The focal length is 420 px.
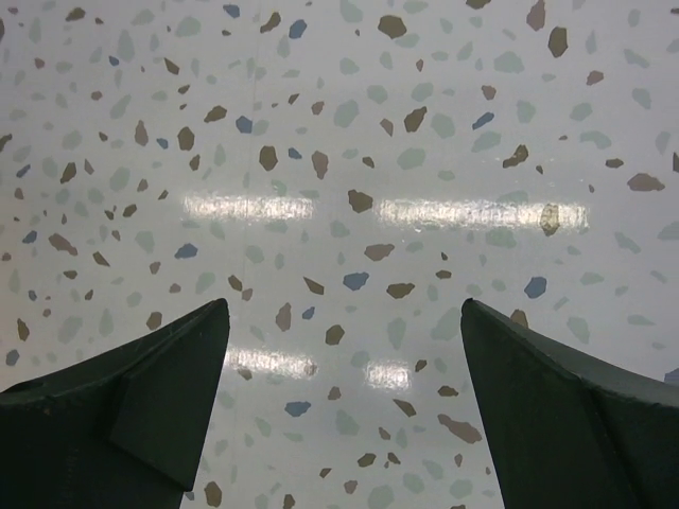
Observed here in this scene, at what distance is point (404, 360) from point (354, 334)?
3.9cm

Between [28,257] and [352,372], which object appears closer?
[352,372]

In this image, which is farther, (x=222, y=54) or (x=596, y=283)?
(x=222, y=54)

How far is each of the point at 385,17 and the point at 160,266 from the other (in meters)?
0.25

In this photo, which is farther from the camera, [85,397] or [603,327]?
[603,327]

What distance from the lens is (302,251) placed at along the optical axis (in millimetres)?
305

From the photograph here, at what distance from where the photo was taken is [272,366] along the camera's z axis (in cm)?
30.8

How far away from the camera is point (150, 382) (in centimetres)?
9.1

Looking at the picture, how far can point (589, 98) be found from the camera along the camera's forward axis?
27.1cm

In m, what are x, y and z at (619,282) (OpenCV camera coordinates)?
(0.174, 0.014, 0.265)

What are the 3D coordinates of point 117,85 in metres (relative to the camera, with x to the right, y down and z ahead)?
(-0.189, -0.144, 0.339)

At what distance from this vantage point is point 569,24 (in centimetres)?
27.4

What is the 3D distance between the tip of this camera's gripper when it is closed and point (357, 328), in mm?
150

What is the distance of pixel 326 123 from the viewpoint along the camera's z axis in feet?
1.00

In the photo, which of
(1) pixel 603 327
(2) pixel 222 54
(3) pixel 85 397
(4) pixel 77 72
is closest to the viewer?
(3) pixel 85 397

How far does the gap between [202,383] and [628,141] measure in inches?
11.38

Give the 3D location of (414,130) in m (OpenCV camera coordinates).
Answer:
(0.046, -0.091, 0.292)

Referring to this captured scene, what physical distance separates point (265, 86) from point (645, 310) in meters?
0.30

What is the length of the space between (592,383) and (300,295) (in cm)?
24.1

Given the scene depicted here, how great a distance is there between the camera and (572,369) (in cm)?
8.6

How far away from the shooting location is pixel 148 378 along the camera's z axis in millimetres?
89

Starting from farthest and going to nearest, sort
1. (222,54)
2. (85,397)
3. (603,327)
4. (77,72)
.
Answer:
(77,72)
(222,54)
(603,327)
(85,397)

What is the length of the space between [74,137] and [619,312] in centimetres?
43.2

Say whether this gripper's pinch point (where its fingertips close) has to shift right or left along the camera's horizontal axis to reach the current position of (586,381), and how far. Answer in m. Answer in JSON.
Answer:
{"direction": "right", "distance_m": 0.047}

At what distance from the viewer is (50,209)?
34.8 cm

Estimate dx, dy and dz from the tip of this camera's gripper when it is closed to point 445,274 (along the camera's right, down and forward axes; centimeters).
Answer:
(6.8, -0.9, 13.7)

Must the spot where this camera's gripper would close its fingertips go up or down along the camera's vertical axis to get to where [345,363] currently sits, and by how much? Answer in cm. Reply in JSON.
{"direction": "down", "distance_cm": 5.5}
